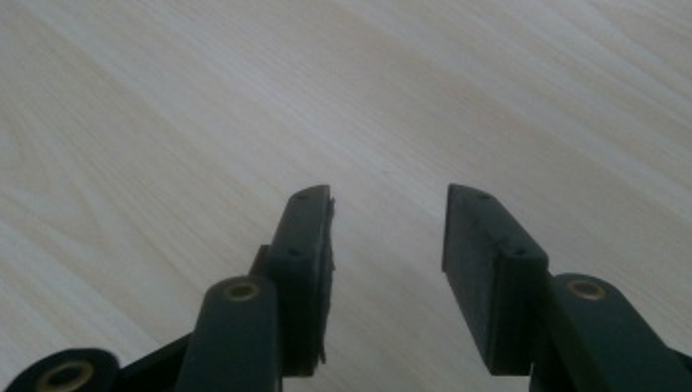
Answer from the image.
Prompt: Can you estimate how far the spot at pixel 26,219 is from the spot at pixel 384,271, in cm? Number only.
Response: 12.9

Prompt: From the camera, how far is the spot at pixel 384,271, in cm? Number only.
Response: 14.5

Prompt: What distance is there between the spot at pixel 132,90 and the spot at pixel 589,122, in cm? Number only.
Response: 17.5

Prompt: Tell me the distance from the viewpoint to the spot at pixel 140,315. In cm, please. Number only.
Response: 14.4

